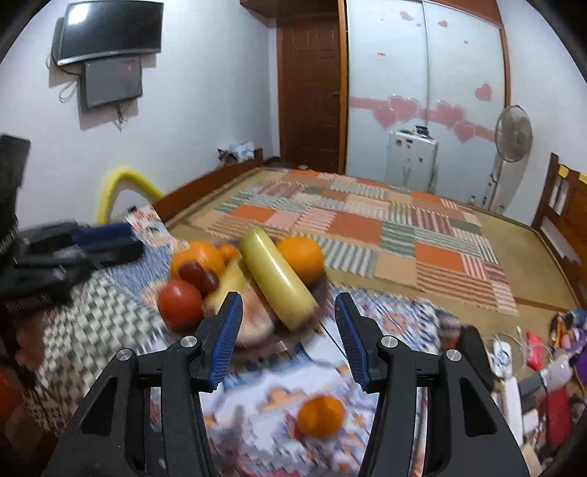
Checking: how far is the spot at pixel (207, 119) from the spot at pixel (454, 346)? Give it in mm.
2051 mm
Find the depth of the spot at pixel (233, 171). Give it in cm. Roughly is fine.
116 cm
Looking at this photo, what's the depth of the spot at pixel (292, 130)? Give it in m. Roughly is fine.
2.59 m
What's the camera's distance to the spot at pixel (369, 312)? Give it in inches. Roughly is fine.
9 in
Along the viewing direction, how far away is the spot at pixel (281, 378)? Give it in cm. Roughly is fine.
18 cm
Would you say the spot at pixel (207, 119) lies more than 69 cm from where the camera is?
yes
